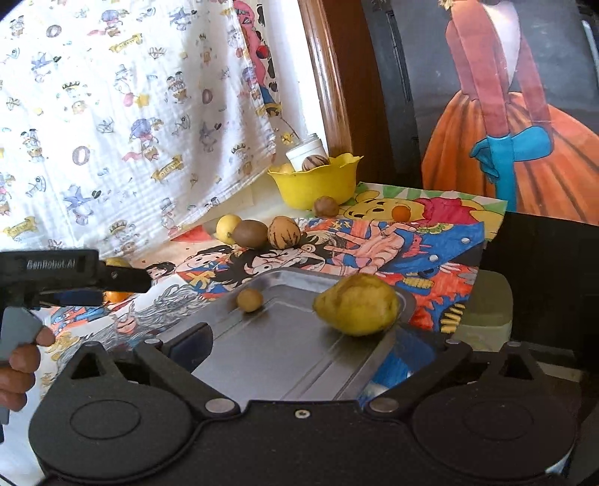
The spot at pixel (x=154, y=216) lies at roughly 18.3 inches from the camera.
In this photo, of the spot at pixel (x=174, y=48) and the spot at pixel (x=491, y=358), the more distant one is the spot at pixel (x=174, y=48).
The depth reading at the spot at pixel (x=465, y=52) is 19.8 inches.
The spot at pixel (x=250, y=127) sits 22.5 inches from the camera.
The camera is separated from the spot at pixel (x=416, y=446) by 1.7 inches.
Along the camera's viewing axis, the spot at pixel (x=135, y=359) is 3.0 inches out.
